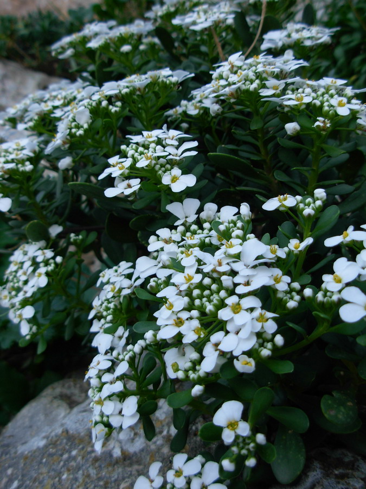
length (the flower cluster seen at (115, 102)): 7.5cm.
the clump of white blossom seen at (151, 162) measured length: 4.3cm.
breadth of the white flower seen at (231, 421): 1.4cm.
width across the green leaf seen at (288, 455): 1.1cm.
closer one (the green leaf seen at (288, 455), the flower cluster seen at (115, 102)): The green leaf.
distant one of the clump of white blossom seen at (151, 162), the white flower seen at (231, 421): The clump of white blossom.
